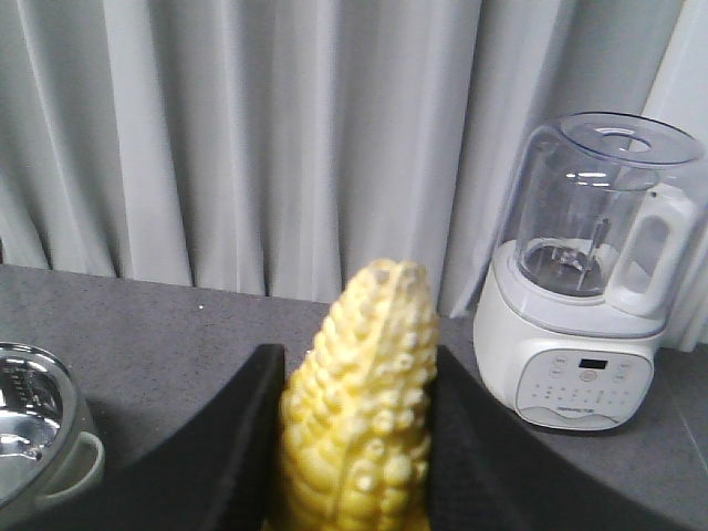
the spot at pixel [241, 116]/the spot at pixel [272, 438] farther from lens:
the spot at pixel [241, 116]
est. distance the spot at pixel [483, 486] to the spot at pixel [667, 318]:
66.6 centimeters
depth at the spot at pixel [266, 315]:
86.1 centimeters
the spot at pixel [667, 318] camera distance:
63.5 centimeters
depth at the spot at pixel [316, 23]:
65.7 centimeters
